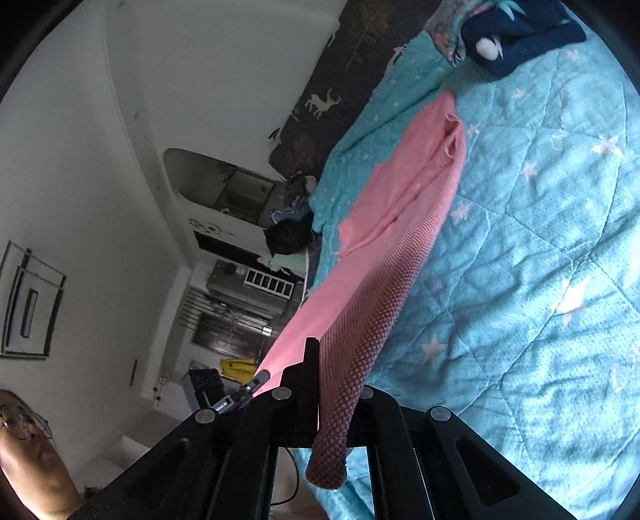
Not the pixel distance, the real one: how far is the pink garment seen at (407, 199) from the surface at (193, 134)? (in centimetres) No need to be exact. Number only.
204

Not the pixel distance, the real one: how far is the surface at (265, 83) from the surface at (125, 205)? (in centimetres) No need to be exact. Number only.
212

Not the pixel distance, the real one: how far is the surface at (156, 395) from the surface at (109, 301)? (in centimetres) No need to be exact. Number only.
252

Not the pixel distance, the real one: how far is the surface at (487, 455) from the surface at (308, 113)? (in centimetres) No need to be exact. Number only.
146

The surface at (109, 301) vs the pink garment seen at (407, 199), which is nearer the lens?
pink garment seen at (407, 199)

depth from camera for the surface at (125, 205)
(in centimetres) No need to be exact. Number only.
204

